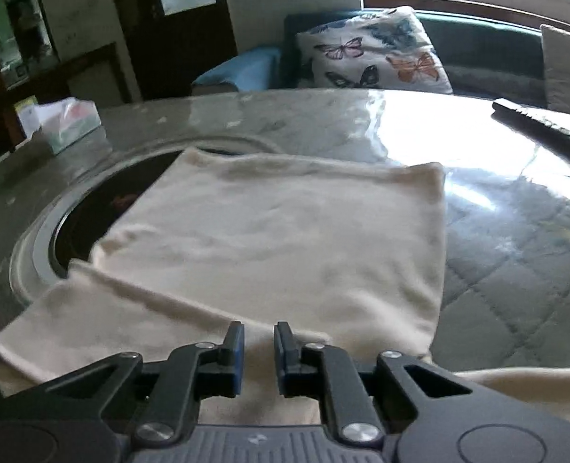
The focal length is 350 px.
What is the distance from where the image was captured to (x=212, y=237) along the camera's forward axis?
0.908ft

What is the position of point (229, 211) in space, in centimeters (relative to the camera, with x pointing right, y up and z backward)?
(-4.8, 1.7, -30.4)

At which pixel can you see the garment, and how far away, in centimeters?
(285, 239), 26.1 centimeters

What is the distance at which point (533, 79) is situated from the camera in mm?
1320

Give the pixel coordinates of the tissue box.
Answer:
[64,122]

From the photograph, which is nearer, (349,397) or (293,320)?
(349,397)

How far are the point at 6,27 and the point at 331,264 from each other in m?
5.00

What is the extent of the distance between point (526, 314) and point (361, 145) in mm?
254

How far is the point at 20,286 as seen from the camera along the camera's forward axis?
264mm

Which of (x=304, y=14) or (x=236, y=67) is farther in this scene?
(x=304, y=14)

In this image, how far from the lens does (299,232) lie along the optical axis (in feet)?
0.86

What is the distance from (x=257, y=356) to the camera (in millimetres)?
154

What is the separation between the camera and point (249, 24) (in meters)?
1.81

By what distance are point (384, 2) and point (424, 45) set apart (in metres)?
0.67

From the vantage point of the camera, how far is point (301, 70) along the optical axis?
1553 mm

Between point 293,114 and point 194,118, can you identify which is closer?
point 293,114

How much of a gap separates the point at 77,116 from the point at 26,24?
3.22 meters

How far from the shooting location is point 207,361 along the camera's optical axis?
0.316 ft

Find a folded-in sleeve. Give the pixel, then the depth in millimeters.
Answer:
(106, 319), 204 millimeters

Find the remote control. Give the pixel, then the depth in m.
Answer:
(540, 126), 0.370 m

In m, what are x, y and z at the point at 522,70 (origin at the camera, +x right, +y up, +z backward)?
(1.214, 0.818, -1.325)
